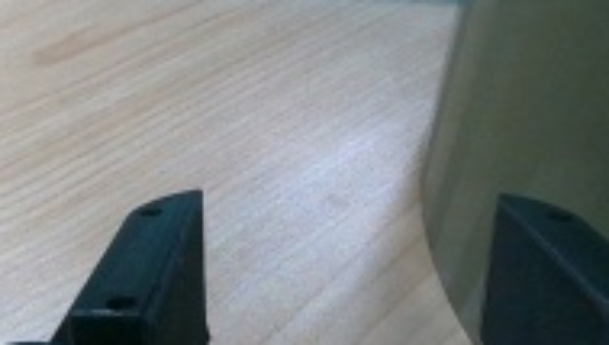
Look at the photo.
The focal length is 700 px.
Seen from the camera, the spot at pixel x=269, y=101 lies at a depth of 0.20m.
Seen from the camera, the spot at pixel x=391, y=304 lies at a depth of 0.17m.
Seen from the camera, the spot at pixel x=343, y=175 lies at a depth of 0.19m.
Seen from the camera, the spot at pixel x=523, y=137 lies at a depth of 0.11m.
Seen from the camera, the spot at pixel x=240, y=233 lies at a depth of 0.17m.
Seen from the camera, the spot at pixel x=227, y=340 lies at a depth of 0.16m.
